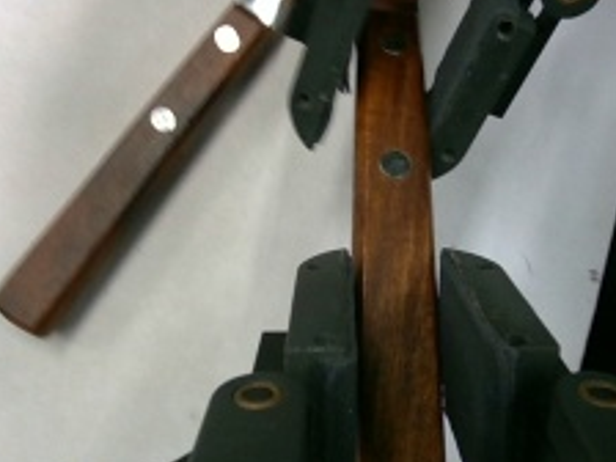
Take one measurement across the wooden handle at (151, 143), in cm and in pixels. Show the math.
Actual size: about 9.5 cm
Opposite edges: (14, 323), (249, 15)
Apparent size = sqrt((249 - 14)^2 + (323 - 15)^2) = 387 px
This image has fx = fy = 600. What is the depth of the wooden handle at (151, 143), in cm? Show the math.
Depth = focal length * actual size / apparent size = 600 * 9.5 / 387 = 14.7 cm
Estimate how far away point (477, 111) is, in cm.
11.6
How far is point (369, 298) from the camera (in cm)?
8.8
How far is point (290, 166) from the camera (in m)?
0.156
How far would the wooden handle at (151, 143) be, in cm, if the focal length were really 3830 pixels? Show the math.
Depth = focal length * actual size / apparent size = 3830 * 9.5 / 387 = 94.0 cm
